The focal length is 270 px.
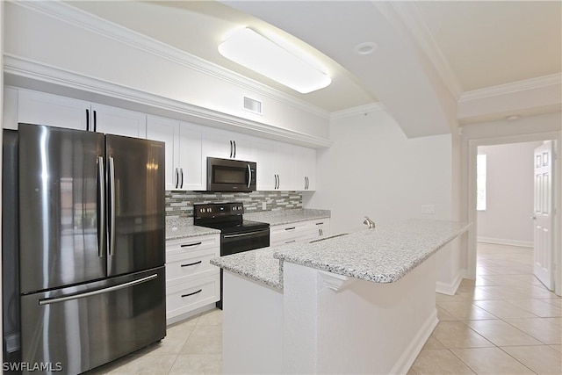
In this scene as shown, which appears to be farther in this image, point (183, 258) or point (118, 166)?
point (183, 258)

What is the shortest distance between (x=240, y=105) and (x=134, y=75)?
1168mm

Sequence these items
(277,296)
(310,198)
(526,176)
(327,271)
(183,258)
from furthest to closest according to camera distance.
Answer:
1. (526,176)
2. (310,198)
3. (183,258)
4. (277,296)
5. (327,271)

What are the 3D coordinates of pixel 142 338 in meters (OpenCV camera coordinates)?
(-1.12, 1.22, 2.15)

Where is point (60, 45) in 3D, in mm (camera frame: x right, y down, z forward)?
(-1627, -1048, 1953)

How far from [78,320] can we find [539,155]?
5.86 meters

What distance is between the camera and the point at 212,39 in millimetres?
2332

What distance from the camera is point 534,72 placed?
2.92m

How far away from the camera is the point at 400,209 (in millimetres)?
3854

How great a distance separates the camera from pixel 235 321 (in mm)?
1503

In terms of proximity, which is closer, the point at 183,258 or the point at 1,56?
the point at 1,56

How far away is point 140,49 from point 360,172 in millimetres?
3293

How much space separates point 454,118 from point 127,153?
3.85 metres

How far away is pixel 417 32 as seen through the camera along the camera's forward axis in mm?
2080

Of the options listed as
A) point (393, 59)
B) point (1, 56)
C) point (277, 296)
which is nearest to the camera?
point (277, 296)

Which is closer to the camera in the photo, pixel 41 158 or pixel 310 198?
pixel 41 158

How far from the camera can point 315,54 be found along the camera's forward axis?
250cm

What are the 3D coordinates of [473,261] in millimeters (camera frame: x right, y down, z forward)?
(2962, 1134, 4074)

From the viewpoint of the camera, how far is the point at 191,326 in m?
2.65

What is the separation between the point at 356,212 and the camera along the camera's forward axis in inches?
168

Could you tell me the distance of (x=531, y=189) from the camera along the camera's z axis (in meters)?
5.99

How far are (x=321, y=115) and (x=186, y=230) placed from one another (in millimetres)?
2844

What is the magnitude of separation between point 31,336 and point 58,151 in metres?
1.18
